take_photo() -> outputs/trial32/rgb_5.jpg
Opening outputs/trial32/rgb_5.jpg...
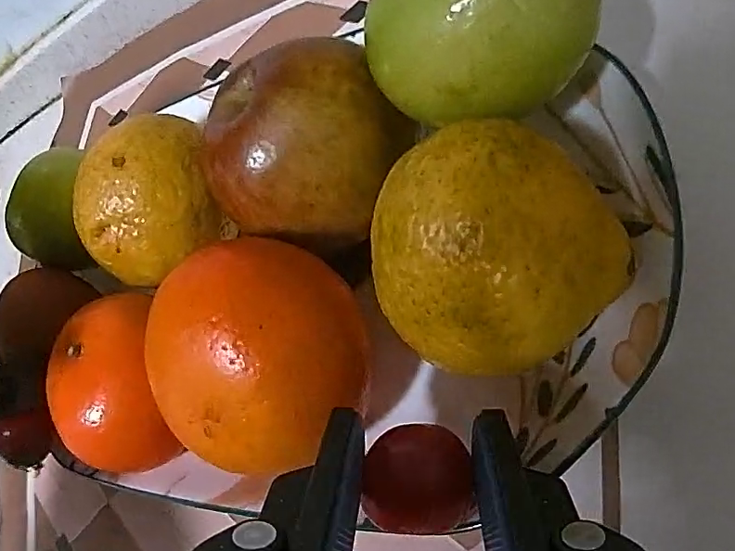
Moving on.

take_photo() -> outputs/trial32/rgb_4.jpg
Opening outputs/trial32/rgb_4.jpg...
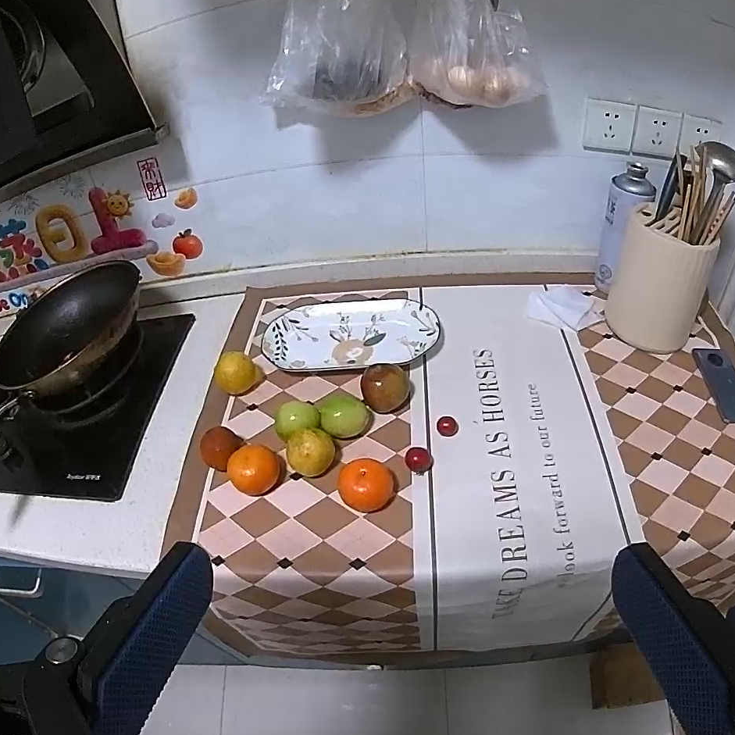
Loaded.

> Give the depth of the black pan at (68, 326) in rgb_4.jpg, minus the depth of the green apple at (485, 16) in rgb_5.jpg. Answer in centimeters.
61.3cm.
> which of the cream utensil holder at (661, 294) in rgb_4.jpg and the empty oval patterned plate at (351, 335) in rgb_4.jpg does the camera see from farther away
The empty oval patterned plate.
